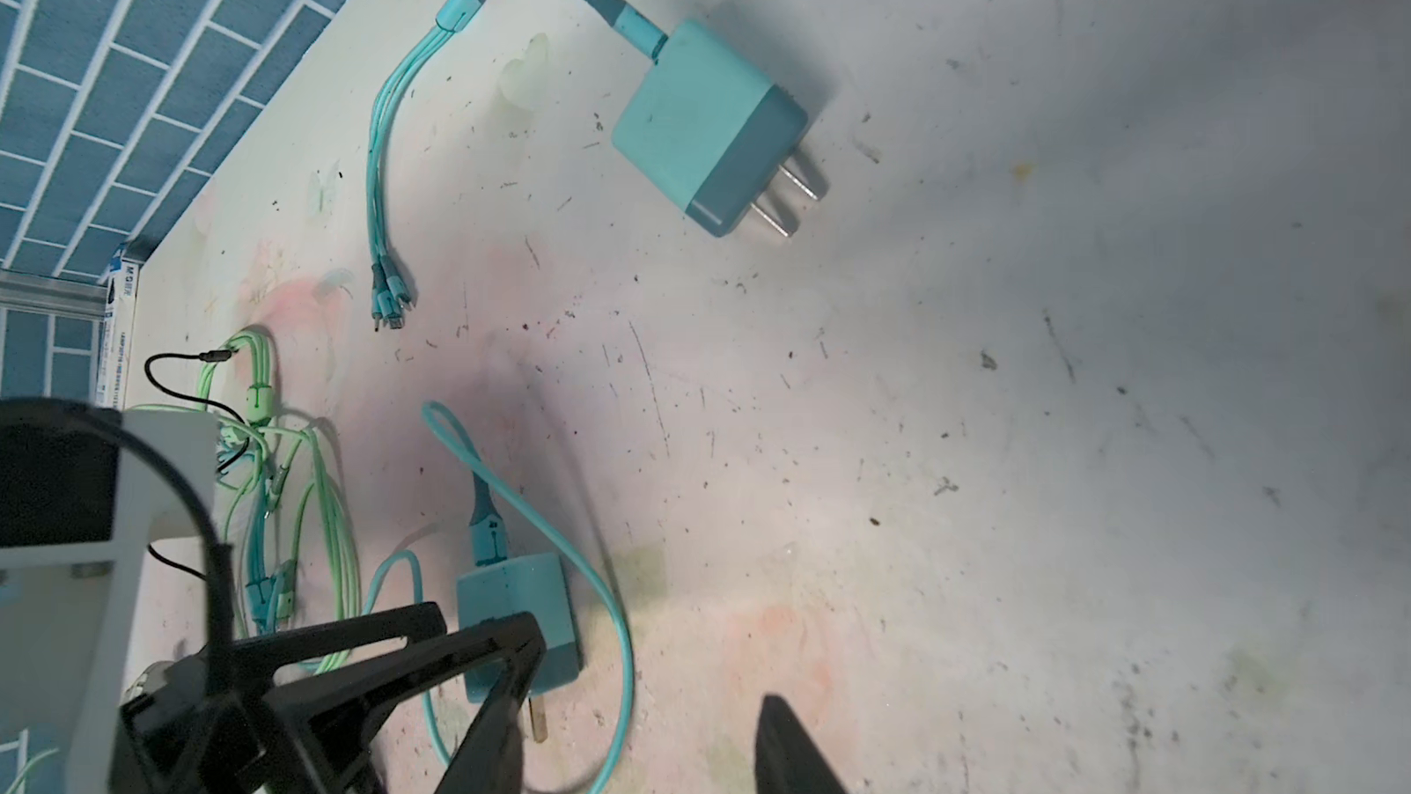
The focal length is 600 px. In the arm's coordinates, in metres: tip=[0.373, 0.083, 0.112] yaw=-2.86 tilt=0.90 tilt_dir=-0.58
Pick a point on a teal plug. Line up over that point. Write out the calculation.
Teal plug: pixel (511, 585)
Spot straight below the gripper: (841, 623)
Offset right in the image: about -0.105 m
Offset up in the image: about 0.005 m
Image right, in the arm's axes = (cos(yaw), sin(yaw)) = (cos(-2.86), sin(-2.86)) = (-0.961, -0.278)
Image up, in the arm's axes = (-sin(yaw), cos(yaw)) = (0.278, -0.961)
Move = offset right * image right + offset up * image up = -0.105 * (-0.961, -0.278) + 0.005 * (0.278, -0.961) = (0.102, 0.024) m
New position = tip + move = (0.373, 0.083) + (0.102, 0.024) = (0.475, 0.107) m
Length of the move = sqrt(0.102^2 + 0.024^2) = 0.105 m
Lined up already (within 0.02 m)? 0.105 >= 0.02, so no
